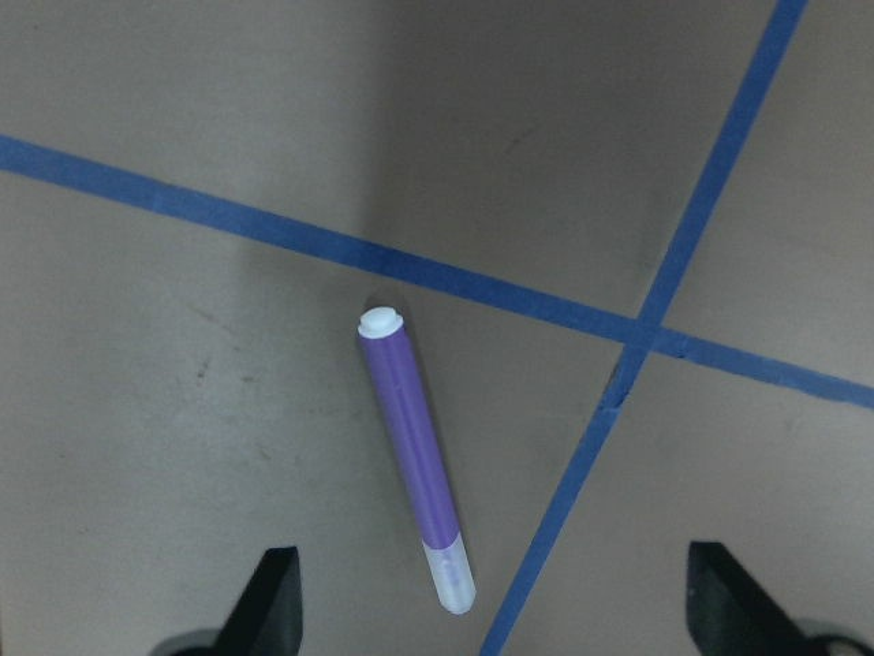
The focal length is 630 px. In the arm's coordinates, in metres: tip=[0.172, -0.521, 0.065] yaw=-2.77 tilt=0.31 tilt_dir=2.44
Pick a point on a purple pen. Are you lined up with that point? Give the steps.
Purple pen: at (392, 369)
Where the gripper would land: (442, 407)
Error right in the picture ≈ -0.018 m
Error up in the picture ≈ 0.022 m
Picture right, in the arm's axes = (cos(yaw), sin(yaw)) = (cos(-2.77), sin(-2.77)) = (-0.932, -0.363)
Picture up, in the arm's axes = (-sin(yaw), cos(yaw)) = (0.363, -0.932)
Move = error right × picture right + error up × picture up = -0.018 × (-0.932, -0.363) + 0.022 × (0.363, -0.932) = (0.025, -0.014) m
New position = tip + move = (0.172, -0.521) + (0.025, -0.014) = (0.197, -0.535) m
Length of the move = √(0.025² + (-0.014)²) = 0.029 m
Lined up (within 0.02 m)? 0.029 ≥ 0.02, so no
